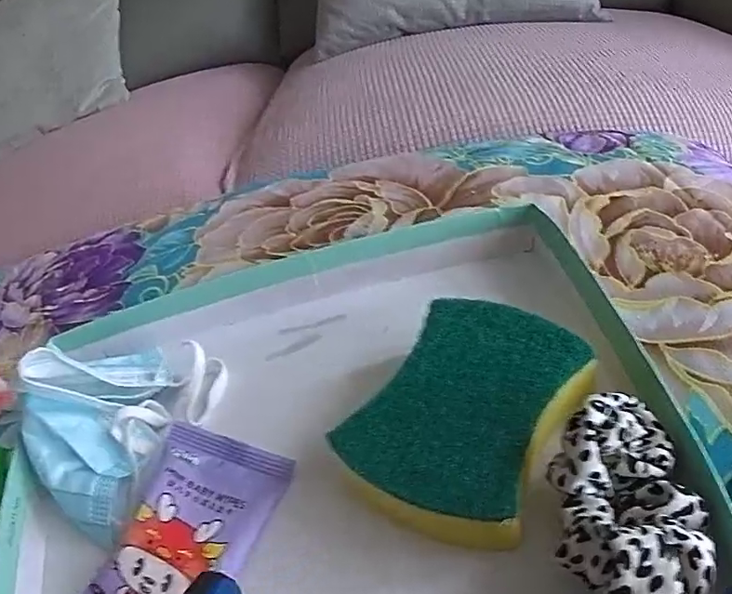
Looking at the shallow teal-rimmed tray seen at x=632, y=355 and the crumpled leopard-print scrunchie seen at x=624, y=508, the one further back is the shallow teal-rimmed tray.
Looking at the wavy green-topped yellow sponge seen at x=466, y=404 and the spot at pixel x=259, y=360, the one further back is the spot at pixel x=259, y=360.
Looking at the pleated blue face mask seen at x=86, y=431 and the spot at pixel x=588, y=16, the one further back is the spot at pixel x=588, y=16.
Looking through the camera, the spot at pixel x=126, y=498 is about 23.0 centimetres away.
